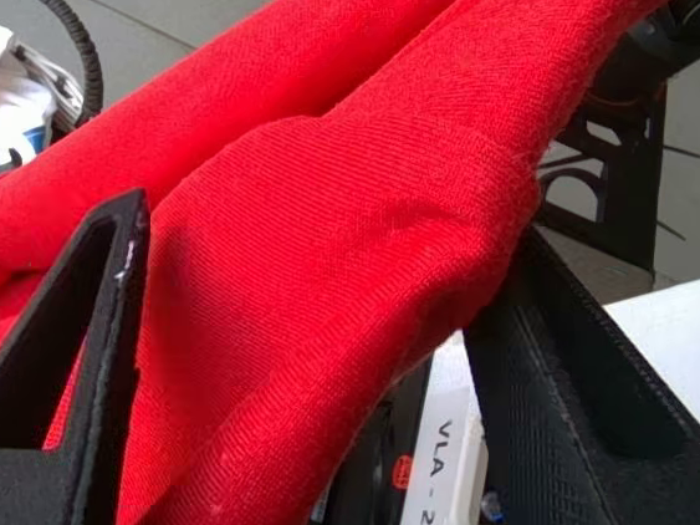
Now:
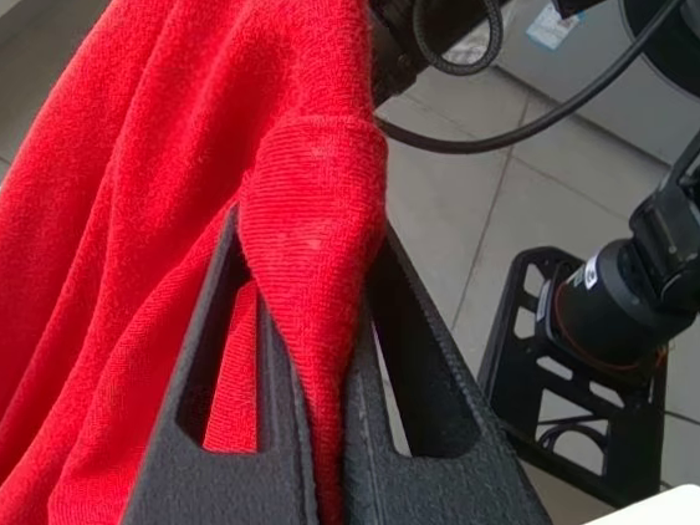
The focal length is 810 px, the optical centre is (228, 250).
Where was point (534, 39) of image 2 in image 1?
out of view
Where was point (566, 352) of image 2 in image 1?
hidden
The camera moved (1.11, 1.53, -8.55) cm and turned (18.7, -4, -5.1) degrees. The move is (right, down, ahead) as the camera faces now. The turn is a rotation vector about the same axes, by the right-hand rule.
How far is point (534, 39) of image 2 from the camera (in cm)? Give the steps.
Match in image 1: out of view, so can't triangulate
Depth by eye: about 161.5 cm
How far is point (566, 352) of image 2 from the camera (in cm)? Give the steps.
Match in image 1: hidden, so can't triangulate
Depth by eye: about 66.8 cm
